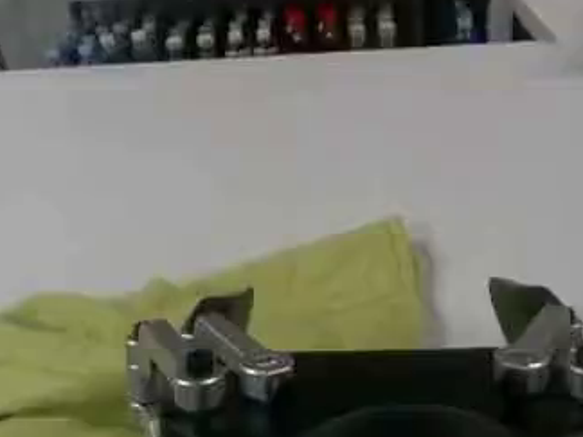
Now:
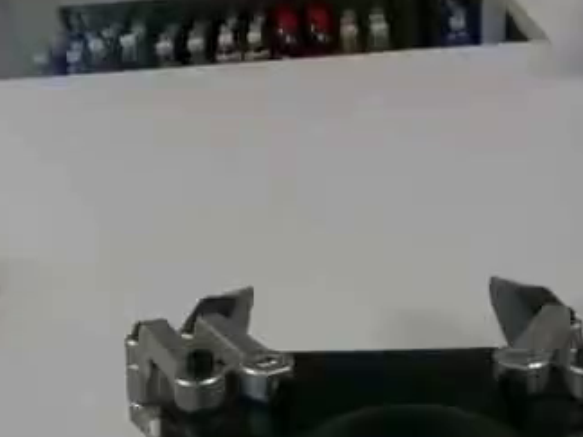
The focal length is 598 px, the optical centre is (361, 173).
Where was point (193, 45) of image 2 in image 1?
[203, 41]
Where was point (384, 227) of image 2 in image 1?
[395, 214]
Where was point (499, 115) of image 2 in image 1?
[506, 111]
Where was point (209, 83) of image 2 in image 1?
[216, 77]
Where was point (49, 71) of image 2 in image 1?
[59, 64]
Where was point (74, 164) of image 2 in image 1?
[95, 151]
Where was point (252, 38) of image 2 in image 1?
[261, 35]
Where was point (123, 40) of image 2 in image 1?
[133, 35]
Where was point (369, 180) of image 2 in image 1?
[381, 170]
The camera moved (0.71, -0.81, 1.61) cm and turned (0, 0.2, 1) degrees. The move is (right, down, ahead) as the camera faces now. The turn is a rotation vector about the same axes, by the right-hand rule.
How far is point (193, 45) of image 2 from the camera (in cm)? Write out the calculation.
Match in image 1: (203, 41)
Lens distortion: small
With the camera's turn undone = (203, 41) rotated by (0, -0.2, -1) degrees = (198, 44)
Disparity in x = 198 − 193 = 5 px, too small to triangulate
Estimated depth ≈ 138.9 cm
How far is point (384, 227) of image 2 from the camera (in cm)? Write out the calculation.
Match in image 1: (395, 214)
Lens distortion: small
With the camera's turn undone = (395, 214) rotated by (0, -0.2, -1) degrees = (394, 213)
Disparity in y = 213 − 227 = -14 px
Pixels from centre = 213 − 173 = 40 px
Depth = (focal length × move down − pixels from centre × move ahead) / disparity = (598 × (-0.81) − 40 × 1.61) / (-14) = (-484.38 − 64.4) / (-14) = -548.78 / (-14) = 39.2 cm
